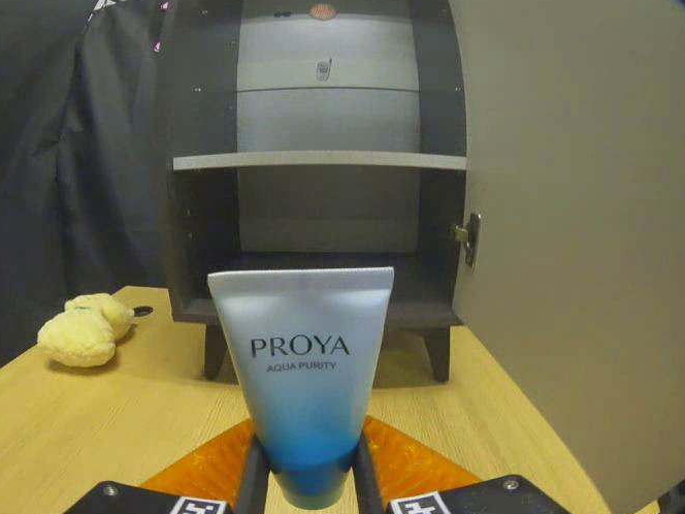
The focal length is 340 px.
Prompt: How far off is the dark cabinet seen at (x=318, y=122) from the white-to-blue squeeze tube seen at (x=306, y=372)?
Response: About 57.8 cm.

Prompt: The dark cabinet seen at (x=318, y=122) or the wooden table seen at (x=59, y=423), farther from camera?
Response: Probably the dark cabinet.

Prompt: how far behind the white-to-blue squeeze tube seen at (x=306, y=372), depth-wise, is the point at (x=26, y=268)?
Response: 52.7 cm behind.

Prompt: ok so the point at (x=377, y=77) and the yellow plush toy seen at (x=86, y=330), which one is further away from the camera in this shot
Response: the point at (x=377, y=77)

